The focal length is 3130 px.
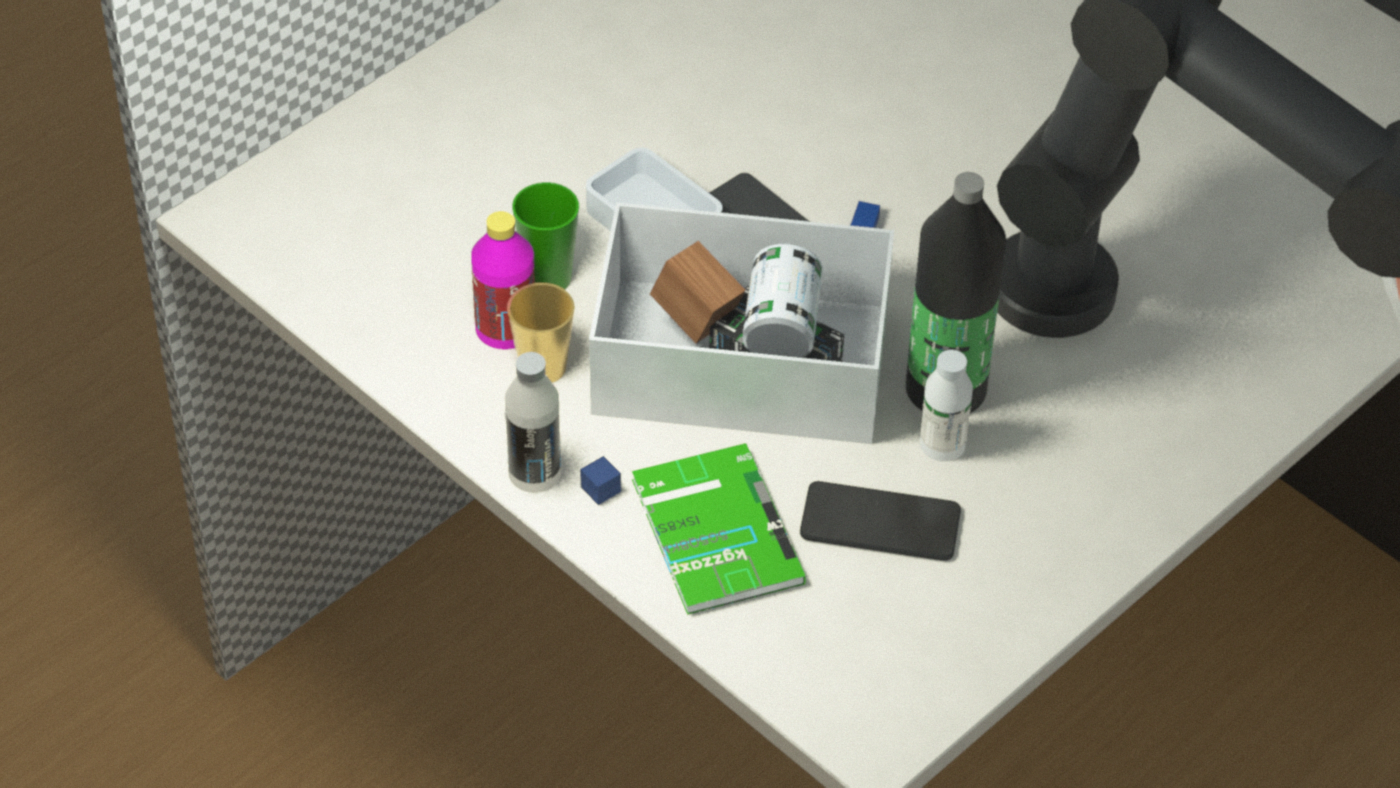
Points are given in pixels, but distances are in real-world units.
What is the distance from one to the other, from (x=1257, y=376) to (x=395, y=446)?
1264 millimetres

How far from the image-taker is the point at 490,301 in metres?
3.334

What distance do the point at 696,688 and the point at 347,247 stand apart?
0.959m

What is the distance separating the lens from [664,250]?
3.411 metres

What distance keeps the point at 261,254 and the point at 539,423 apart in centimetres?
47.8

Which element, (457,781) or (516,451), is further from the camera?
(457,781)

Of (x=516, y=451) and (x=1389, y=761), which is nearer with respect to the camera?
(x=516, y=451)

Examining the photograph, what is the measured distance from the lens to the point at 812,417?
3.288 m

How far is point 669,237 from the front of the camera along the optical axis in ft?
11.137

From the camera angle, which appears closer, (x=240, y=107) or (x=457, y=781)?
(x=240, y=107)

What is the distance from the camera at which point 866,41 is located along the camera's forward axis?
146.46 inches

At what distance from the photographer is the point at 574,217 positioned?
3.362 metres

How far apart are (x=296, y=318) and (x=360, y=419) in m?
0.641

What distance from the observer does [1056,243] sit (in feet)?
10.857

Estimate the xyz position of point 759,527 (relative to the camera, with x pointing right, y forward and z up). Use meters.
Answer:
(0.061, 3.214, -0.137)

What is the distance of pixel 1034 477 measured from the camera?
3.283m

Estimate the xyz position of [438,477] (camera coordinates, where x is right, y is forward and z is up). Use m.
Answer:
(-0.356, 4.268, -0.114)
